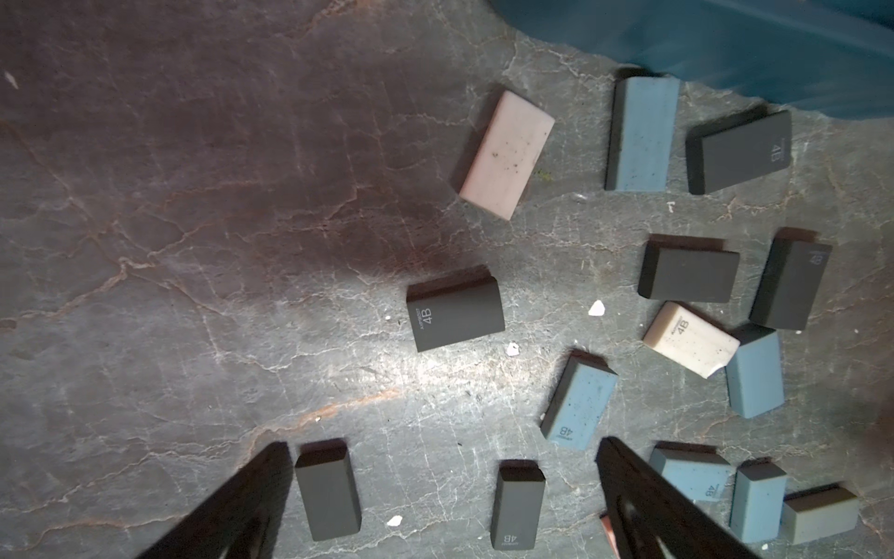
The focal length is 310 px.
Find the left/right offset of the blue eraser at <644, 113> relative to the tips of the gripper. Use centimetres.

Maybe 8.7 cm right.

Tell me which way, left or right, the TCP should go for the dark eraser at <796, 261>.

From what I can see, right.

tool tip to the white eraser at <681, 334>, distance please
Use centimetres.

Around 14.2 cm to the white eraser at <681, 334>.

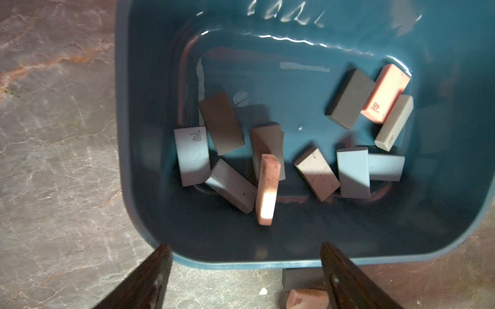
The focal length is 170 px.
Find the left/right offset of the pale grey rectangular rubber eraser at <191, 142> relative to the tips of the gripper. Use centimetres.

Maybe 4.3 cm left.

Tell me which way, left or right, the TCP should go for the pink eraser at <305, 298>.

From what I can see, right.

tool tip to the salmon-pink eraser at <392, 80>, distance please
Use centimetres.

Around 18.4 cm to the salmon-pink eraser at <392, 80>.

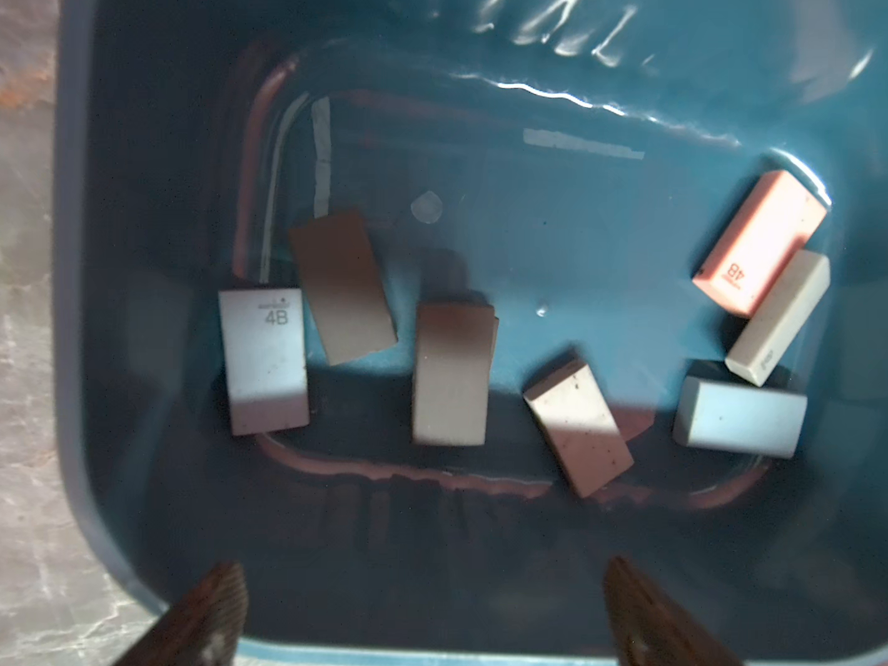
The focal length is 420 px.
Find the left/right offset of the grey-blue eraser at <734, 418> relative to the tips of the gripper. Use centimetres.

Maybe 12.0 cm right.

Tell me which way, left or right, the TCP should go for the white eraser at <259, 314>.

From what I can see, left.

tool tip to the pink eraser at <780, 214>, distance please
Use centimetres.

Around 16.6 cm to the pink eraser at <780, 214>.

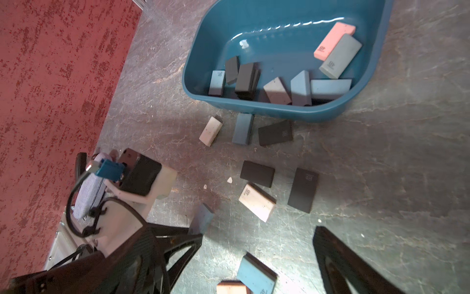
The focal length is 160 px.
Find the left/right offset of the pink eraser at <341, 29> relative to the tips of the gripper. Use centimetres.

Maybe 13.8 cm right.

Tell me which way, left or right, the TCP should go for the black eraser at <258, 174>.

From what I can see, right.

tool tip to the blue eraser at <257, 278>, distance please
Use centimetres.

Around 14.4 cm to the blue eraser at <257, 278>.

